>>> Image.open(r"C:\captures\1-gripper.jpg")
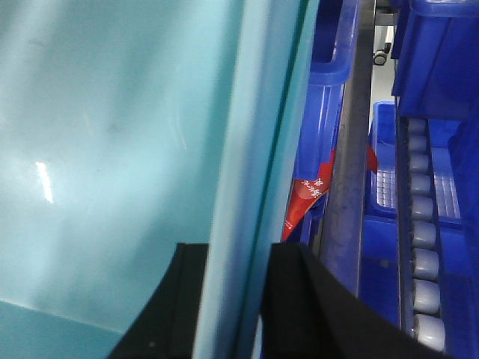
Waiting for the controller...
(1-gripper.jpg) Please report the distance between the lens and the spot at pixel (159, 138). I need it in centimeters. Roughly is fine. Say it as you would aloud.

Twenty centimetres.

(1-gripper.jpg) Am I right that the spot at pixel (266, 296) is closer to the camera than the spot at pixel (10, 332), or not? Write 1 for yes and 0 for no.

1

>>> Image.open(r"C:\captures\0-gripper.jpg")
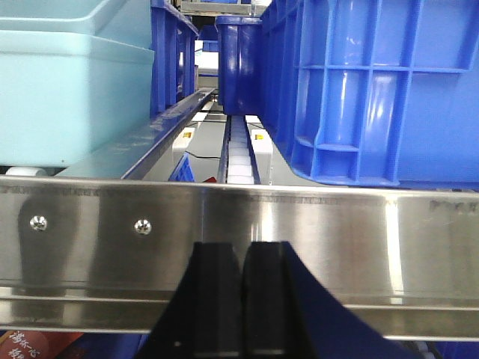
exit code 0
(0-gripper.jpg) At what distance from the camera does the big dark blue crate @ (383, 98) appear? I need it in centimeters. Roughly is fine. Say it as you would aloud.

Twenty-five centimetres.

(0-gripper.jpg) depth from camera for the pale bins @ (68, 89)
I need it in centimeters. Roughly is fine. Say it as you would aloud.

Twenty-seven centimetres.

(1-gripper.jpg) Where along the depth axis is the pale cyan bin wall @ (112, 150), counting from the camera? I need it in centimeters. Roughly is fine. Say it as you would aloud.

Twenty centimetres.

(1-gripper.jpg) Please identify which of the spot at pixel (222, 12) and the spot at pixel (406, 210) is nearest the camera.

The spot at pixel (222, 12).

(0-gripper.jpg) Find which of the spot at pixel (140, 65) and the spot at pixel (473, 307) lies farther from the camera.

The spot at pixel (140, 65).

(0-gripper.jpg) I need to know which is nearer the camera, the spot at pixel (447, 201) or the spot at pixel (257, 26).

The spot at pixel (447, 201).

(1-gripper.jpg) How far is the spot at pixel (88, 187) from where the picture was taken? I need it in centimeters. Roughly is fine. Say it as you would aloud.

Twenty-one centimetres.

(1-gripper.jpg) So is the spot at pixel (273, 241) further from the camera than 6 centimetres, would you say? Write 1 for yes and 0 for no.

1

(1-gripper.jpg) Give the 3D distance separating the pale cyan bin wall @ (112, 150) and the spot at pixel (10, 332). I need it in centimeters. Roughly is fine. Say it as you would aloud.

Eleven centimetres.

